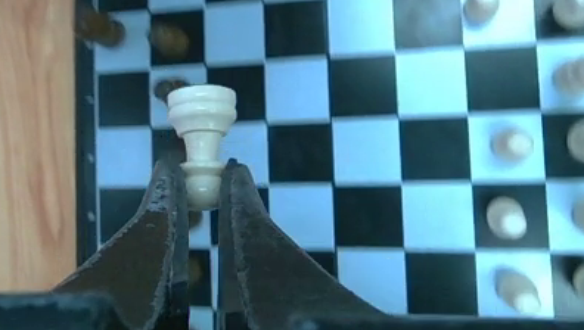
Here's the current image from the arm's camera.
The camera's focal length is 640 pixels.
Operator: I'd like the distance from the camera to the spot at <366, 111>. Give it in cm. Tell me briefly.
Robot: 31.8 cm.
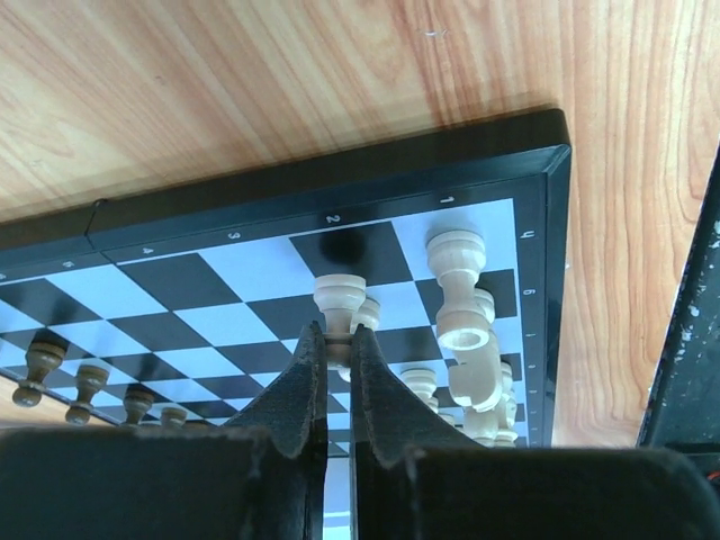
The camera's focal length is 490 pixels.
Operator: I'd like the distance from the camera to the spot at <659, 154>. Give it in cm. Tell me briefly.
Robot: 13.5 cm.
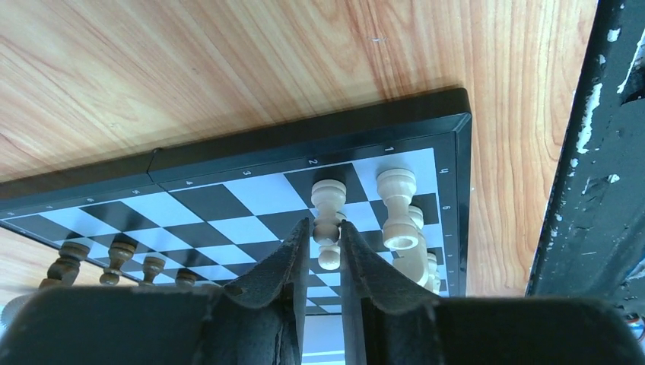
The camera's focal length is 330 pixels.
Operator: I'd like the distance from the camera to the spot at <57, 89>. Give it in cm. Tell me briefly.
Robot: 13.2 cm.
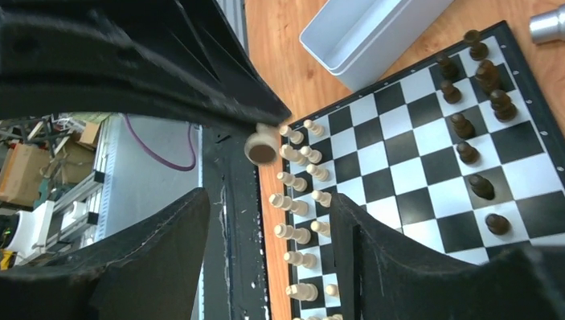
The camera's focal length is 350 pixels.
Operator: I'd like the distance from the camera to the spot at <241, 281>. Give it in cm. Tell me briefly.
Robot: 46.2 cm.
